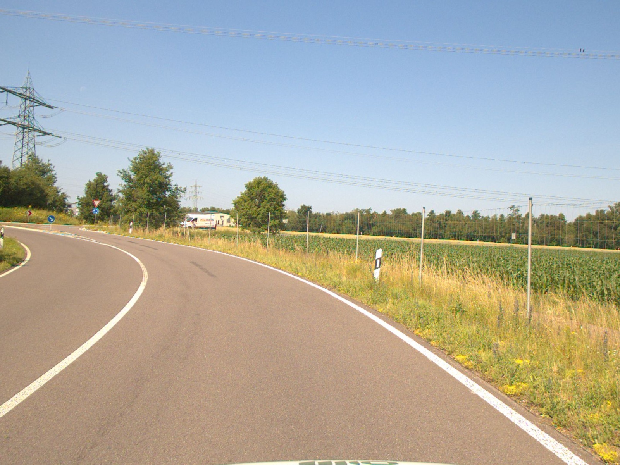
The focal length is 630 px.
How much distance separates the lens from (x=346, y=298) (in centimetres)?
1349

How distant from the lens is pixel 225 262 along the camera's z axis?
25.1 m

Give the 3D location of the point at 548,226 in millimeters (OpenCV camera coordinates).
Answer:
(3258, -72, 8520)

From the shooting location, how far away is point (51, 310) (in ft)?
38.6

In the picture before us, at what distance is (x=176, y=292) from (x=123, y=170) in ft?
188

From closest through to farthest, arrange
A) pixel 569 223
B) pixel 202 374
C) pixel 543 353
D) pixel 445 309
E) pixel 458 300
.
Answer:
1. pixel 202 374
2. pixel 543 353
3. pixel 569 223
4. pixel 445 309
5. pixel 458 300

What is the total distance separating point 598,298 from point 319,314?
9.61 m

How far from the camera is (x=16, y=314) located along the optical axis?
37.0 feet

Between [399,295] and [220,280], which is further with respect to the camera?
[220,280]

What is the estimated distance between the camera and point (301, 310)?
460 inches

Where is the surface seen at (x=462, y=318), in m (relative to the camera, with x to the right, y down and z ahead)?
(2.48, 1.33, 10.12)

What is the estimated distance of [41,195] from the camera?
7804 centimetres

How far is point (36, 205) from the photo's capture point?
76.9m

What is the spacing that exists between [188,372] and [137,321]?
153 inches

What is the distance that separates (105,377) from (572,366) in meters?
5.00

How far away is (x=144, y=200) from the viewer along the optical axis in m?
67.7

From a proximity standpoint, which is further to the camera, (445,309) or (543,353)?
(445,309)

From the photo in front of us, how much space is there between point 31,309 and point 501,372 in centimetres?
917

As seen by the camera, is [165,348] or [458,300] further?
[458,300]

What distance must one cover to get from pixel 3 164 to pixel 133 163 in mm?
16559

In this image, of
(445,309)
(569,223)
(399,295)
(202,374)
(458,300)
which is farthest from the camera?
(399,295)

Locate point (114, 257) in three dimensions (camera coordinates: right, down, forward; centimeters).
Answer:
(-862, 105, 2771)

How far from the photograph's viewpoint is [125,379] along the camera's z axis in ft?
21.3
